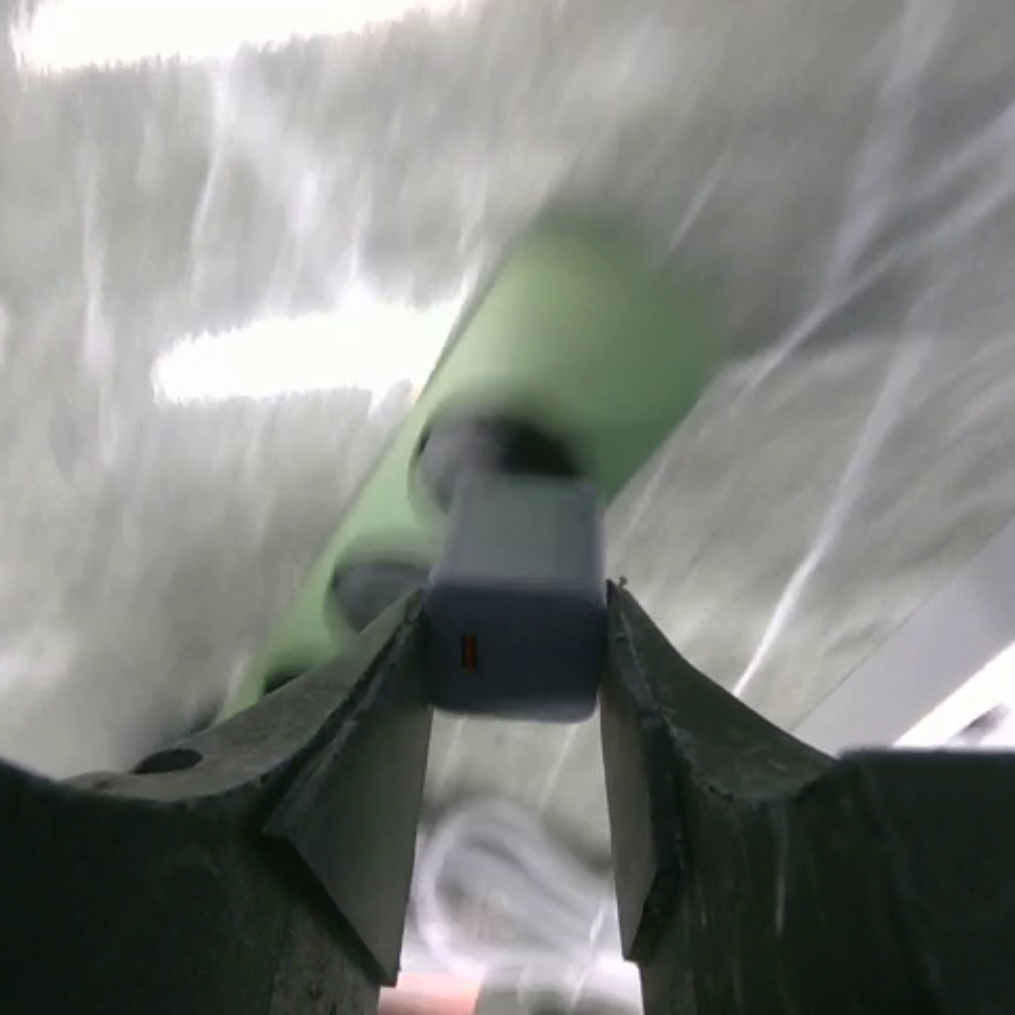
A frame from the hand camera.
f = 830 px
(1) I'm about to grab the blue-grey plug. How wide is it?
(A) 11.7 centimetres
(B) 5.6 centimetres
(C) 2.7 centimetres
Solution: C
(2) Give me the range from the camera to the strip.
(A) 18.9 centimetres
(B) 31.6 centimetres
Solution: A
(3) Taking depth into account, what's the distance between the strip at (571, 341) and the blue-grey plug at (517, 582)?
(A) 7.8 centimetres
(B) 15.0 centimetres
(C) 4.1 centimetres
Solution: A
